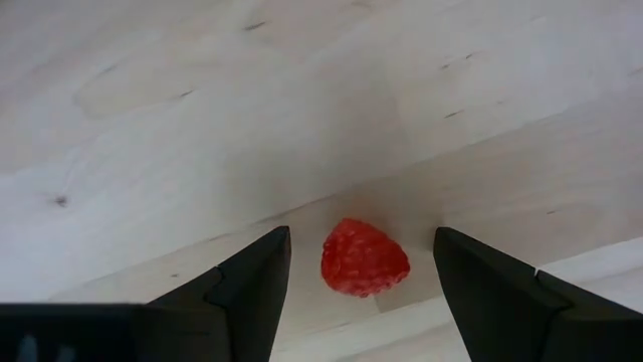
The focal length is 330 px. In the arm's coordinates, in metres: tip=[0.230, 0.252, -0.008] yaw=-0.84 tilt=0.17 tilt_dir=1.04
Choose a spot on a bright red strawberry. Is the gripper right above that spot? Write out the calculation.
Bright red strawberry: at (364, 257)
Where the gripper would land: (354, 241)
Error right in the image ≈ 0.003 m
Error up in the image ≈ -0.001 m
Image right, in the arm's axes = (cos(yaw), sin(yaw)) = (cos(-0.84), sin(-0.84)) = (0.667, -0.745)
Image up, in the arm's axes = (-sin(yaw), cos(yaw)) = (0.745, 0.667)
Move = error right · image right + error up · image up = 0.003 · (0.667, -0.745) + (-0.001) · (0.745, 0.667) = (0.001, -0.003) m
Goal = tip + move = (0.230, 0.252) + (0.001, -0.003) = (0.231, 0.249) m
Distance to move = √(0.001² + (-0.003)²) = 0.003 m
Lined up (within 0.02 m)? 0.003 < 0.02, so yes
